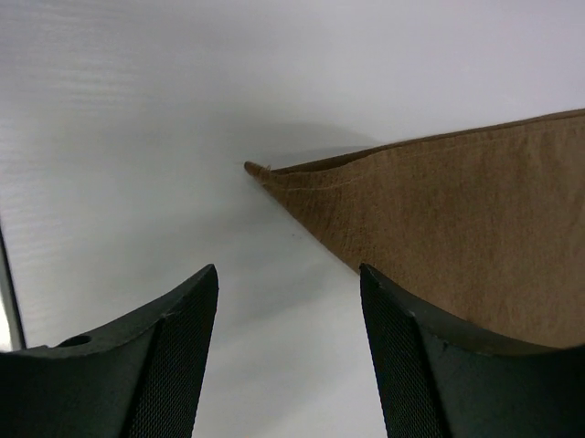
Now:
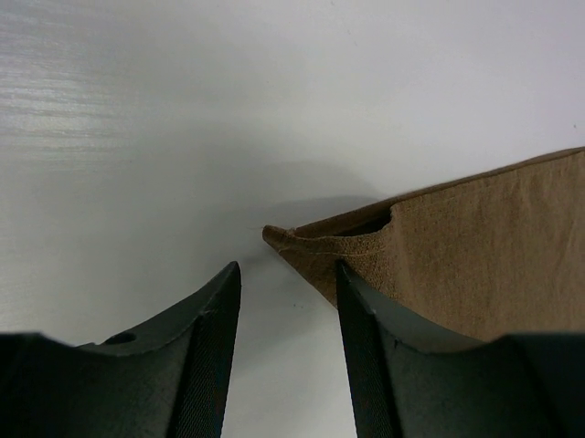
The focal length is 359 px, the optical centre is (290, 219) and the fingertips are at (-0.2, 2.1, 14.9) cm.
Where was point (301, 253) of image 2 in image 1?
[275, 189]
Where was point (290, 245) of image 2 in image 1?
[265, 180]
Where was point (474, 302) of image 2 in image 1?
[476, 252]
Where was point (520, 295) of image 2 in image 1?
[527, 251]
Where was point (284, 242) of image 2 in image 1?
[261, 177]
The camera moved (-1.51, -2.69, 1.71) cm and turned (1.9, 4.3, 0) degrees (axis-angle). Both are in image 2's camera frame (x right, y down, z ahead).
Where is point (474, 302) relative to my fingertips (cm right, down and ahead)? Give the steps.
In image 1: (476, 252)
Lens distortion: small
With the camera's turn undone = (476, 252) rotated by (-1.9, -4.3, 0) degrees = (444, 263)
Disparity in y = 263 − 302 = -39 px
Pixels from centre = 263 − 219 = 44 px
Depth = (focal length × move down − pixels from centre × move ahead) ÷ disparity = (359 × (-2.69) − 44 × 1.71) ÷ (-39) = (-965.71 − 75.24) ÷ (-39) = -1040.95 ÷ (-39) = 26.7 cm
Right of the camera = (x − centre x) × depth ÷ focal length = (474 − 290) × 26.7 ÷ 359 = 13.7 cm
Down from the camera = (y − centre y) × depth ÷ focal length = (302 − 219) × 26.7 ÷ 359 = 6.2 cm
From the fingertips = (right, down, depth) − fingertips = (13.7, 6.2, 26.7) − (-0.2, 2.1, 14.9) = (13.9, 4.1, 11.8) cm
Would the fingertips close on that exact spot? no
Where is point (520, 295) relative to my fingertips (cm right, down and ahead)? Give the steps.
In image 1: (527, 251)
Lens distortion: small
With the camera's turn undone = (527, 251) rotated by (-1.9, -4.3, 0) degrees = (491, 261)
Disparity in y = 261 − 295 = -34 px
Pixels from centre = 261 − 219 = 42 px
Depth = (focal length × move down − pixels from centre × move ahead) ÷ disparity = (359 × (-2.69) − 42 × 1.71) ÷ (-34) = (-965.71 − 71.82) ÷ (-34) = -1037.53 ÷ (-34) = 30.5 cm
Right of the camera ≈ 19.8 cm
Down from the camera ≈ 6.5 cm
From the fingertips = (right, down, depth) − fingertips = (19.8, 6.5, 30.5) − (-0.2, 2.1, 14.9) = (20.0, 4.4, 15.6) cm
Would the fingertips close on that exact spot? no
